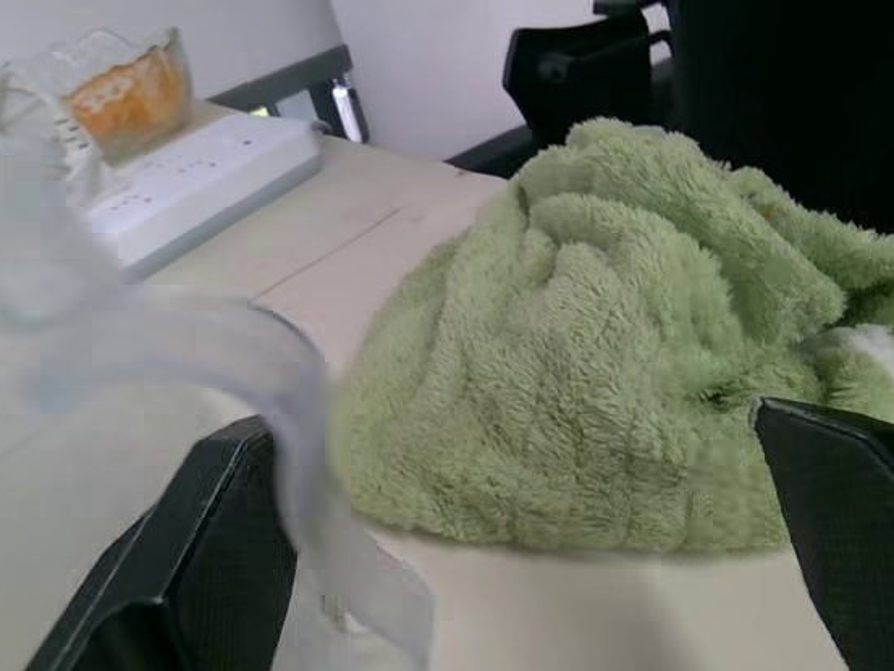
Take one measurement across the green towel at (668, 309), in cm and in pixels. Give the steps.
Physical size: about 10.2 cm
Edges: (620, 551), (700, 151)
Apparent size = sqrt((700 - 620)^2 + (551 - 151)^2) = 408 px
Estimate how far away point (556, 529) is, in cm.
14.2
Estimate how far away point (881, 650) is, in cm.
6.9
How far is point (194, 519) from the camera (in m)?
0.065
